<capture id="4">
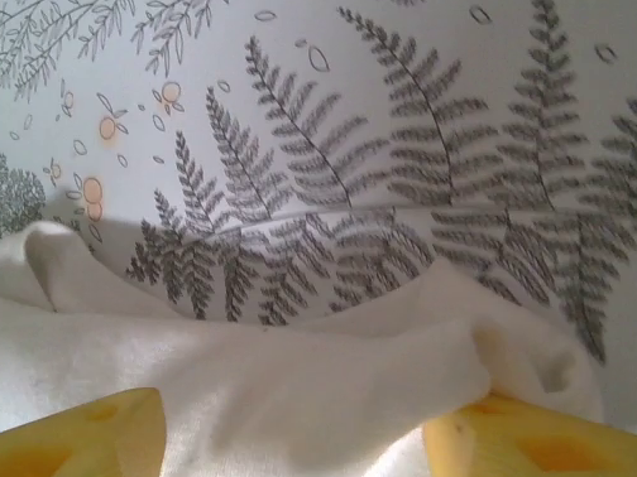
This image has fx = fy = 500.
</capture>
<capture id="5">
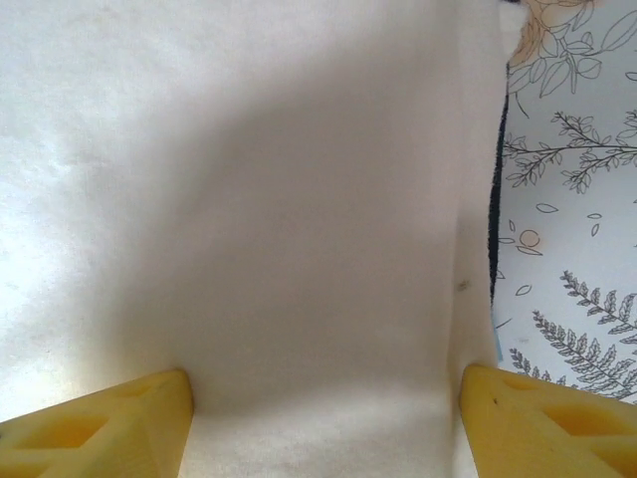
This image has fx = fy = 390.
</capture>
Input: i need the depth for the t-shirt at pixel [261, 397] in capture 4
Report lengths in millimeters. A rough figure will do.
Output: Roughly 117 mm.
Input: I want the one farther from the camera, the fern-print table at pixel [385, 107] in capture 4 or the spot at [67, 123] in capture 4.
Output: The spot at [67, 123] in capture 4, by depth.
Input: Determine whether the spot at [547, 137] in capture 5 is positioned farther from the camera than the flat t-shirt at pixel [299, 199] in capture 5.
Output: yes
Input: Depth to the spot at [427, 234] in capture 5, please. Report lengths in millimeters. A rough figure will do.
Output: The spot at [427, 234] in capture 5 sits about 100 mm away.
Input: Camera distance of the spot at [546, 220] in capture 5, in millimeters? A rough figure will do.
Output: That's 160 mm.
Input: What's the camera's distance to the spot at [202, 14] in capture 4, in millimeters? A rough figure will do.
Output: Roughly 144 mm from the viewpoint.
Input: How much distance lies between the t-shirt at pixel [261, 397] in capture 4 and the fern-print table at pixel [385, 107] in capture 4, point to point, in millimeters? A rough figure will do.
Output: They're about 75 mm apart.
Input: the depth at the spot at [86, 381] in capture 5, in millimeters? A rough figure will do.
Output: I'd estimate 95 mm.
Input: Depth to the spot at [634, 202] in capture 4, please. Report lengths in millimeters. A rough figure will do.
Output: It's about 94 mm away.
